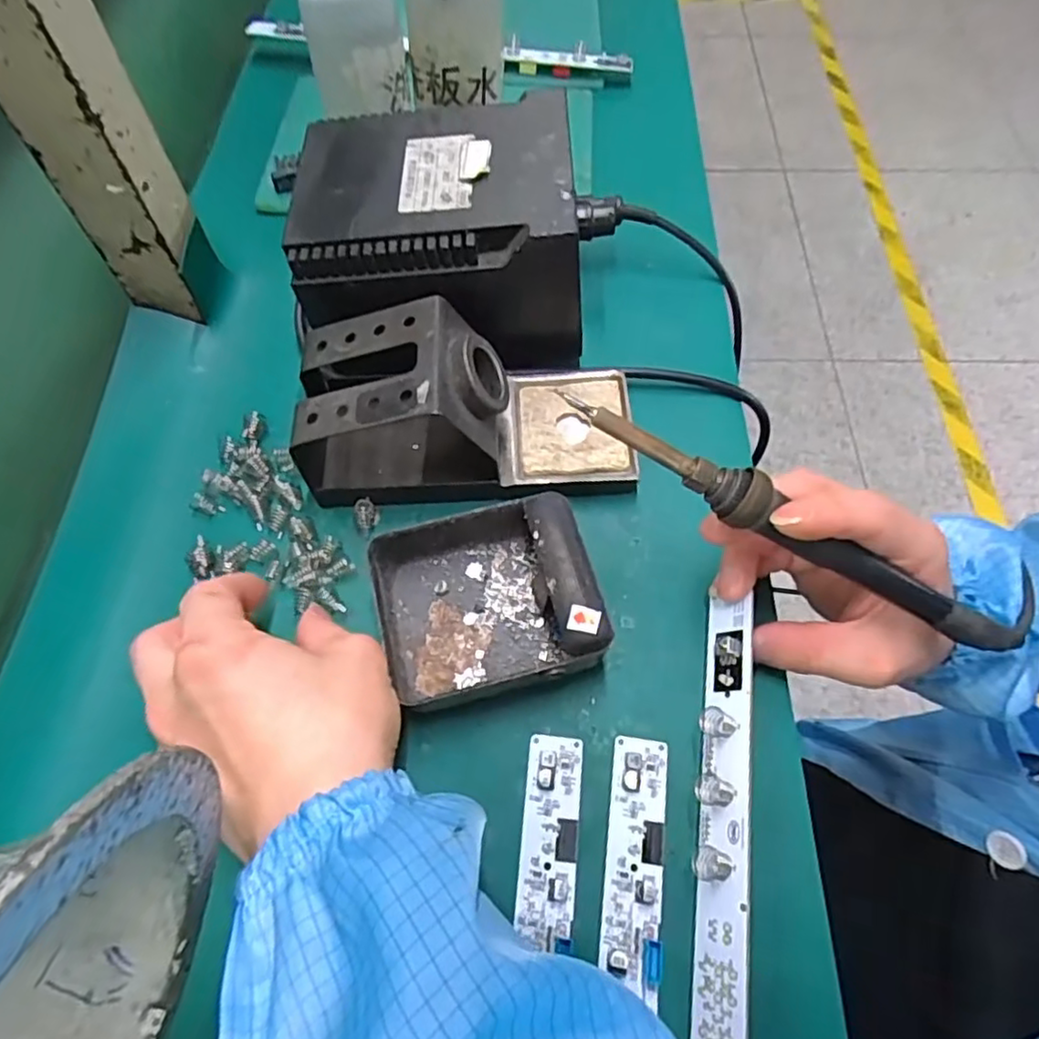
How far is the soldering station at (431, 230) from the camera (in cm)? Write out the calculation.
Endpoints: (283, 232), (580, 230)
Real size ≈ 15.8 cm
Size in the image = sqrt((580 - 283)^2 + (232 - 230)^2) = 297 px
Focal length ≈ 660 px
Distance = focal length * real size / size in the image = 660 * 15.8 / 297 = 35.1 cm
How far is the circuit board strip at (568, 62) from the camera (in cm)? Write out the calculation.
Endpoints: (502, 54), (634, 67)
Real size ≈ 10.1 cm
Size in the image = sqrt((634 - 502)^2 + (67 - 54)^2) = 133 px
Distance = focal length * real size / size in the image = 660 * 10.1 / 133 = 50.1 cm
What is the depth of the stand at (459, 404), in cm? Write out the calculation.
Endpoints: (295, 409), (627, 393)
Real size ≈ 16.0 cm
Size in the image = sqrt((627 - 295)^2 + (409 - 393)^2) = 332 px
Distance = focal length * real size / size in the image = 660 * 16.0 / 332 = 31.8 cm
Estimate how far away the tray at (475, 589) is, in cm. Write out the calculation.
Endpoints: (380, 629), (594, 574)
Real size ≈ 9.7 cm
Size in the image = sqrt((594 - 380)^2 + (629 - 574)^2) = 221 px
Distance = focal length * real size / size in the image = 660 * 9.7 / 221 = 29.0 cm
